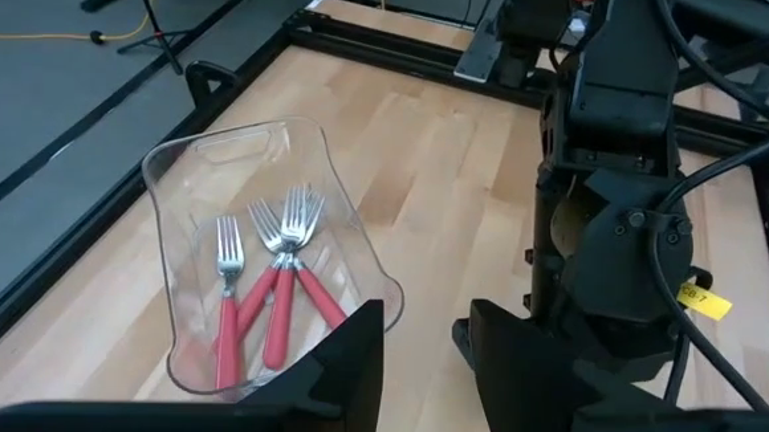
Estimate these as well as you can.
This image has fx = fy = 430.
The left/right gap between the gripper fingers and the pink handle at x=280, y=317 measures 11.1cm to the left.
To bring the jaws onto the pink handle at x=280, y=317 vertically in the wrist view, the gripper should travel 15.2cm down.
The forward offset of the pink handle at x=280, y=317 from the gripper's fingertips along the tool axis is 26.1cm.
